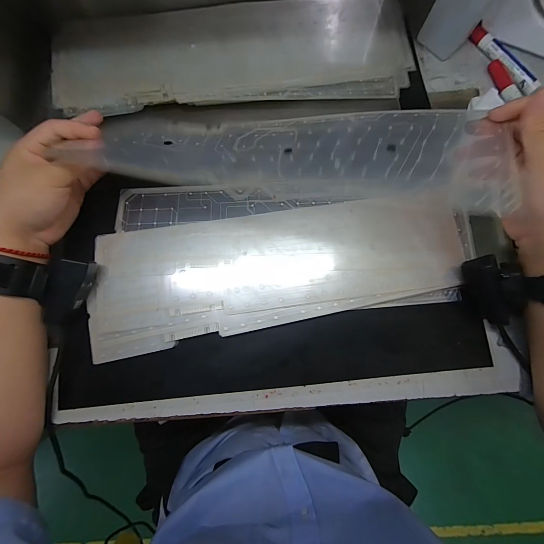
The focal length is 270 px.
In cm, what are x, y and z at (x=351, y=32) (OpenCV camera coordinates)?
(10.3, -30.7, 34.2)

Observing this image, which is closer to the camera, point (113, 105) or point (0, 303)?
point (0, 303)

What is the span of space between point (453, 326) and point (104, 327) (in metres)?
0.391

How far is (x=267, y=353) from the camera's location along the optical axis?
296 millimetres

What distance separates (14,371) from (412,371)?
1.324 ft

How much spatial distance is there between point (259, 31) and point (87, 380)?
0.488m

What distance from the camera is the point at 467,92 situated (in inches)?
14.27

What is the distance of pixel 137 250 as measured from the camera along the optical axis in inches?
12.19

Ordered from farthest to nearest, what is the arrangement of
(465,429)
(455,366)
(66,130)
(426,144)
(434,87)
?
(465,429)
(434,87)
(455,366)
(66,130)
(426,144)

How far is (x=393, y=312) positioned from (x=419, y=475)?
2.073 ft

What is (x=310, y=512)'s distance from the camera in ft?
0.970

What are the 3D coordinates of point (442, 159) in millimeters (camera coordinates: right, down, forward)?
(148, -98, 232)

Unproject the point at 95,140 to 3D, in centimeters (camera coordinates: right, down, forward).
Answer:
(-17.5, -13.0, 26.4)

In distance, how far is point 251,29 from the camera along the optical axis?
1.157 feet

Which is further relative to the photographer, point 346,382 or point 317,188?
point 346,382

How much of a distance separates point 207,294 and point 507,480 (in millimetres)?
741

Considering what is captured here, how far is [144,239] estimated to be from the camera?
1.023 feet

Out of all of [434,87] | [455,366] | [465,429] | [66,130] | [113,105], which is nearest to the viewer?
[66,130]

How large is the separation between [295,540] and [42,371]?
1.023 ft

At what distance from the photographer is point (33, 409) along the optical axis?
10.61 inches

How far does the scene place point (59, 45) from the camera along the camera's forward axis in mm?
339

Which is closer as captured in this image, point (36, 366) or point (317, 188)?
point (317, 188)

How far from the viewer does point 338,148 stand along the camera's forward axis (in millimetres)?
246
